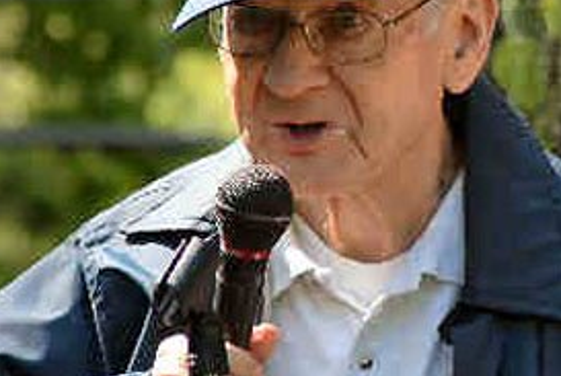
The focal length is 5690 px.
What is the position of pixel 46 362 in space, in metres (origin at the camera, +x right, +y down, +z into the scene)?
(-0.27, 0.20, 6.50)

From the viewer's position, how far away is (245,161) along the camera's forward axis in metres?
6.61

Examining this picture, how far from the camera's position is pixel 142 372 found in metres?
6.24

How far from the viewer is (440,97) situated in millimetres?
6622

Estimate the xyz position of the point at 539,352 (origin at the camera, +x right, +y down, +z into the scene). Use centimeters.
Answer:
(29, 18, 639)

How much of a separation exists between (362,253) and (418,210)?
8 cm

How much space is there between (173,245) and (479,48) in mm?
439

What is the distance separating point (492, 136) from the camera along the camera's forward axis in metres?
6.72

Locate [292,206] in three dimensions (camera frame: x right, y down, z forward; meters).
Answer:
(0.01, 0.02, 5.92)

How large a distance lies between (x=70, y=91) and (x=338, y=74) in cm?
1964

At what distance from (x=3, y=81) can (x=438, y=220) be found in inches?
873

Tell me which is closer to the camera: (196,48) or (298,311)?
(298,311)

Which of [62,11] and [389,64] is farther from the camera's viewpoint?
[62,11]

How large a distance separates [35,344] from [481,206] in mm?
550

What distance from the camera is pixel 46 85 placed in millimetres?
26005

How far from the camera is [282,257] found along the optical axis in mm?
6691

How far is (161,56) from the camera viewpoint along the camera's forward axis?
2630 cm

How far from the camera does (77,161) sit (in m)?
24.4

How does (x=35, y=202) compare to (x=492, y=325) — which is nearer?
(x=492, y=325)

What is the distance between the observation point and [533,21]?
9.55 metres

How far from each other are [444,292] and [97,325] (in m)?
0.42
